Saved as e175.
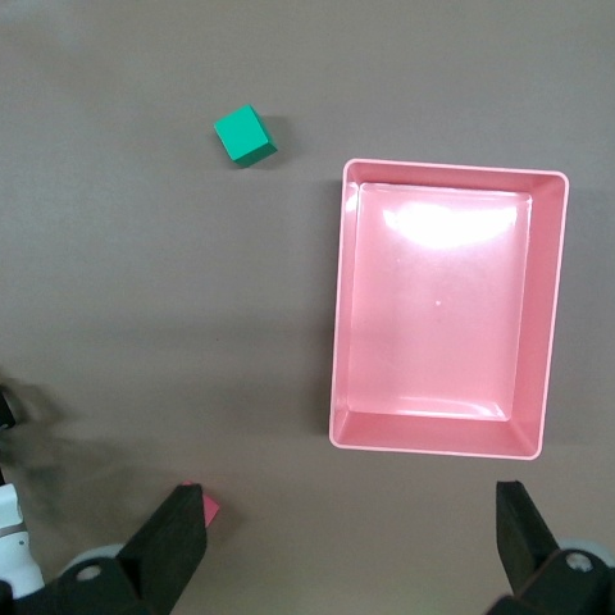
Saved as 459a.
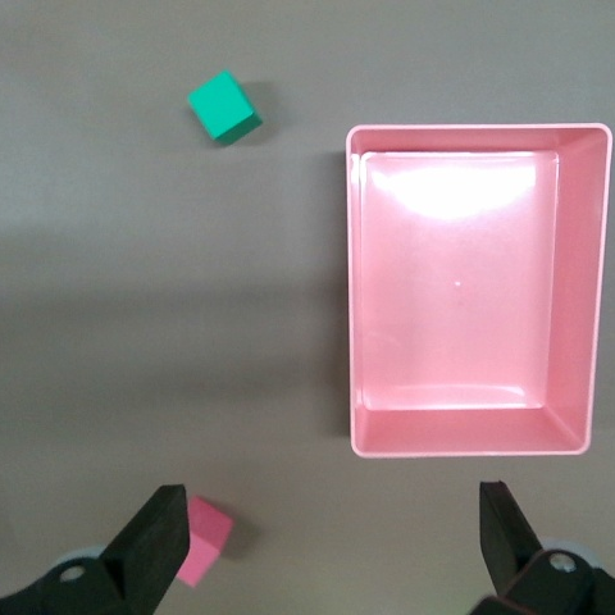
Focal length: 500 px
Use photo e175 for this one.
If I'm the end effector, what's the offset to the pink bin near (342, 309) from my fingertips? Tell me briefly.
Approximately 0.032m left, 0.012m up and 0.416m forward.
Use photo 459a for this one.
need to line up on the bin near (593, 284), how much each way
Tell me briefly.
0.234m right and 0.048m up, roughly.
